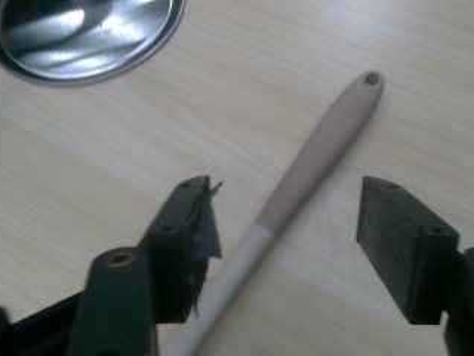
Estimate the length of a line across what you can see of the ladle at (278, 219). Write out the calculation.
True size: about 1.7 cm
Edge pixels: (262, 208), (287, 226)
Size in the image = sqrt((287 - 262)^2 + (226 - 208)^2) = 31 px
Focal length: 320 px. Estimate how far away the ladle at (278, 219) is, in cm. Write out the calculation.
Depth = focal length * true size / size in the image = 320 * 1.7 / 31 = 17.5 cm
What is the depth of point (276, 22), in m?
0.24
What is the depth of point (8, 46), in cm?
23.1
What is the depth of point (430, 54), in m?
0.23
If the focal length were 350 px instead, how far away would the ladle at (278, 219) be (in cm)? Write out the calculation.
Depth = focal length * true size / size in the image = 350 * 1.7 / 31 = 19.2 cm
